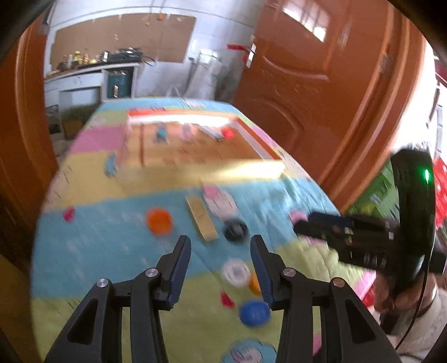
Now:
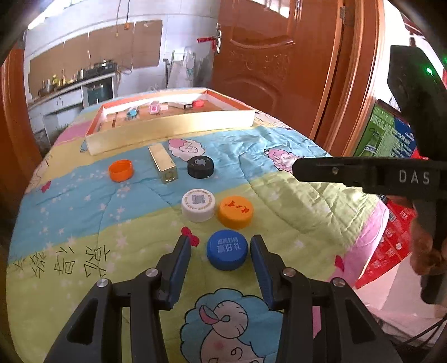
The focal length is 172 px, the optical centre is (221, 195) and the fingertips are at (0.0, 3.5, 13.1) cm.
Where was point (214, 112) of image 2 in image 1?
[252, 162]
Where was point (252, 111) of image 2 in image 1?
[282, 161]
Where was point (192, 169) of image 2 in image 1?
[230, 236]
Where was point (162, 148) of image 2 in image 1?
[199, 199]
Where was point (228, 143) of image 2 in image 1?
[258, 200]
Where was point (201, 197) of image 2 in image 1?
[240, 271]
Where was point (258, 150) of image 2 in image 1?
[282, 210]
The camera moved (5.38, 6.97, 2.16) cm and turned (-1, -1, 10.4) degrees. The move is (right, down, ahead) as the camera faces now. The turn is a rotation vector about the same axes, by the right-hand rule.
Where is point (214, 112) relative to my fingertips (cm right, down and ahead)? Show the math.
Same point in image 1: (252, 162)
Lens distortion: too large to triangulate
Estimated depth ≈ 26.0 cm
Right of the camera ≈ -1.1 cm
Down from the camera ≈ -13.6 cm
From the fingertips = (right, down, depth) − fingertips = (-1.1, -13.6, 26.0) − (0.0, 3.5, 13.1) = (-1.1, -17.1, 12.9) cm
Is that point where the fingertips would close? no
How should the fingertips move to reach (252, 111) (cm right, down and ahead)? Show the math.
Same point in image 1: (282, 161)
Lens distortion: too large to triangulate
Estimated depth ≈ 29.3 cm
Right of the camera ≈ 5.9 cm
Down from the camera ≈ -15.9 cm
From the fingertips = (right, down, depth) − fingertips = (5.9, -15.9, 29.3) − (0.0, 3.5, 13.1) = (5.9, -19.4, 16.2) cm
Is that point where the fingertips would close? no
